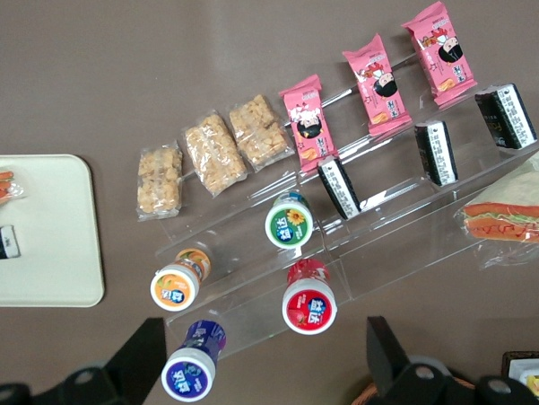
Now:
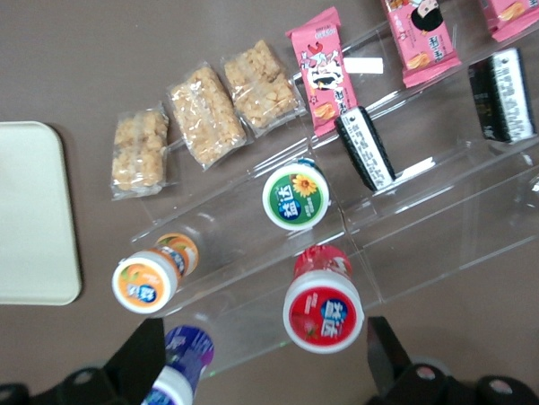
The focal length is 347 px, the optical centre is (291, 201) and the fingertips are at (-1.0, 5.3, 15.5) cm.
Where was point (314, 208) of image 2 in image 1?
[302, 233]
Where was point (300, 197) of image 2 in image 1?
[292, 225]
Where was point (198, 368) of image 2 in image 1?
[217, 351]
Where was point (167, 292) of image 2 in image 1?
[192, 295]
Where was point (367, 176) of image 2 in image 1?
[340, 208]
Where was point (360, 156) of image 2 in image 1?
[335, 194]
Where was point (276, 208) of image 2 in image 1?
[275, 233]
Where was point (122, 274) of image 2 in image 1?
[158, 282]
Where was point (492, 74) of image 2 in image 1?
[427, 138]
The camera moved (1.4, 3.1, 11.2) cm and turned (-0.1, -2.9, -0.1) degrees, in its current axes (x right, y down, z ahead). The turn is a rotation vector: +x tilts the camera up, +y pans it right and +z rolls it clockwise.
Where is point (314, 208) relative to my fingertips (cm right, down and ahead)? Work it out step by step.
In image 1: (302, 233)
Lens distortion: small
With the camera's turn undone = (302, 233) rotated by (0.1, 2.9, 0.1) degrees = (320, 233)
Parallax in y = 233 − 208 = 25 px
Pixels from centre = 233 − 201 = 32 px
Depth = (focal length × move down − pixels from centre × move ahead) / parallax = (347 × 3.1 − 32 × 11.2) / 25 = (1075.7 − 358.4) / 25 = 717.3 / 25 = 28.7 cm
Right of the camera = (x − centre x) × depth / focal length = (314 − 291) × 28.7 / 347 = 1.9 cm
Down from the camera = (y − centre y) × depth / focal length = (208 − 201) × 28.7 / 347 = 0.6 cm
From the fingertips = (right, down, depth) − fingertips = (1.9, 0.6, 28.7) − (-1.0, 5.3, 15.5) = (2.9, -4.7, 13.2) cm
Between the fingers? no
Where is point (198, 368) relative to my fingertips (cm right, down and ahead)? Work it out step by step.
In image 1: (217, 351)
Lens distortion: small
With the camera's turn undone = (217, 351) rotated by (0.1, 2.9, 0.1) degrees = (235, 349)
Parallax in x = 235 − 198 = 37 px
Pixels from centre = 235 − 291 = -56 px
Depth = (focal length × move right − pixels from centre × move ahead) / parallax = (347 × 1.4 − (-56) × 11.2) / 37 = (485.8 − (-627.2)) / 37 = 1113 / 37 = 30.1 cm
Right of the camera ≈ -8.1 cm
Down from the camera ≈ 14.6 cm
From the fingertips = (right, down, depth) − fingertips = (-8.1, 14.6, 30.1) − (-1.0, 5.3, 15.5) = (-7.1, 9.3, 14.6) cm
Between the fingers? no
